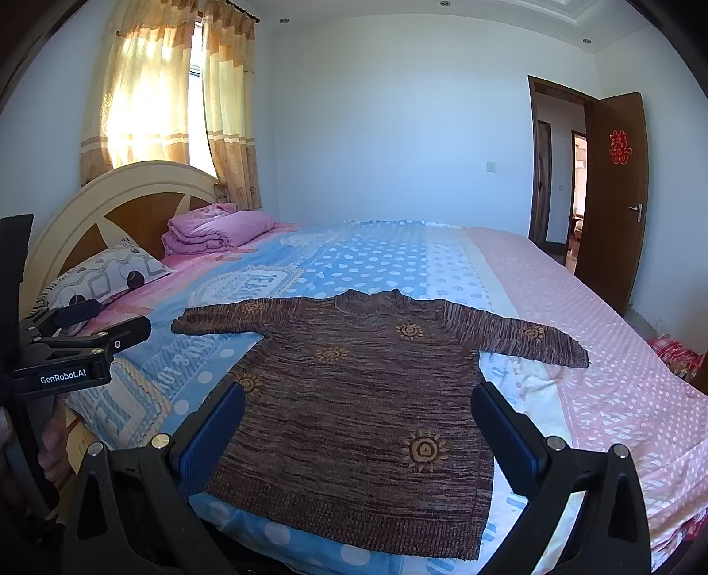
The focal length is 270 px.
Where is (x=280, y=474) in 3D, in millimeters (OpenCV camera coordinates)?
(-86, 193, 255)

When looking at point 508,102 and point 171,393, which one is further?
point 508,102

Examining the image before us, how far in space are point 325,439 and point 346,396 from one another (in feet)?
0.25

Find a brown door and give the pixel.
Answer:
(617,195)

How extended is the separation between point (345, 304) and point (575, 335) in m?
0.53

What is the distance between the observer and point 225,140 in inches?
55.58

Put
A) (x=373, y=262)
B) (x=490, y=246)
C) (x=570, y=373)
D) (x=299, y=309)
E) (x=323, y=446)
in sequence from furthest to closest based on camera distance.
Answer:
(x=490, y=246) → (x=373, y=262) → (x=299, y=309) → (x=570, y=373) → (x=323, y=446)

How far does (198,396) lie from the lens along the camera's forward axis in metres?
0.35

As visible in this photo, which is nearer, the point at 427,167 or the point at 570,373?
the point at 570,373

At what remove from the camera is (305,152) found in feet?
7.47

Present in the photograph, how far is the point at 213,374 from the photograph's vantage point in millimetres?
401

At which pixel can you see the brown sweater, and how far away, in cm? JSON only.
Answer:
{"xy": [354, 398], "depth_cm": 35.5}

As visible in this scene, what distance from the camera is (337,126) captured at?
82.97 inches

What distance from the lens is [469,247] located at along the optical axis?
105.4cm

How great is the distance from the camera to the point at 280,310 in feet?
1.96

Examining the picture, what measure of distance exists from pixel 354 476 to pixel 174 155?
174.9 centimetres

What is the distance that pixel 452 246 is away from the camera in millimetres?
1062

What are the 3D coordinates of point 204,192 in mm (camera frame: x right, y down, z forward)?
(-964, -710, 1419)

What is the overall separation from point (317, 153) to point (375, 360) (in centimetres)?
240.8
